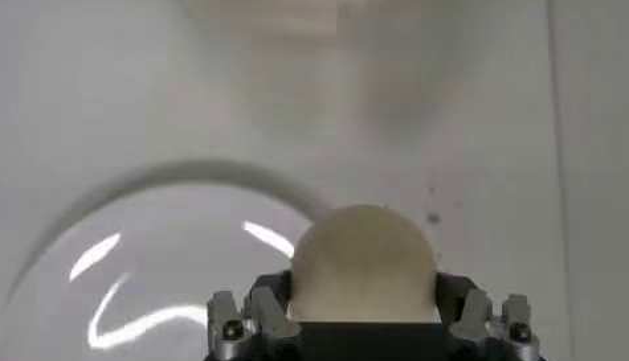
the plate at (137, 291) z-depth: 15.6 in
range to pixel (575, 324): 17.3 in
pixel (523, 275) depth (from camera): 17.5 in
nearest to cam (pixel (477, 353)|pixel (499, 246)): pixel (477, 353)
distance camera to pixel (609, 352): 15.5 in
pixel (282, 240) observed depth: 15.8 in
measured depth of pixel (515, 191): 17.8 in
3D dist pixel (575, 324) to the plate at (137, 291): 17.3 in
